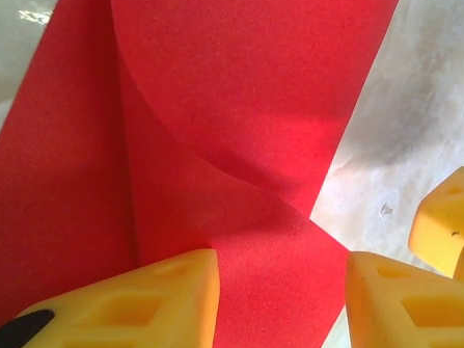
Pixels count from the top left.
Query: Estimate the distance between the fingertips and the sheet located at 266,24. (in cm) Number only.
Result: 5.8
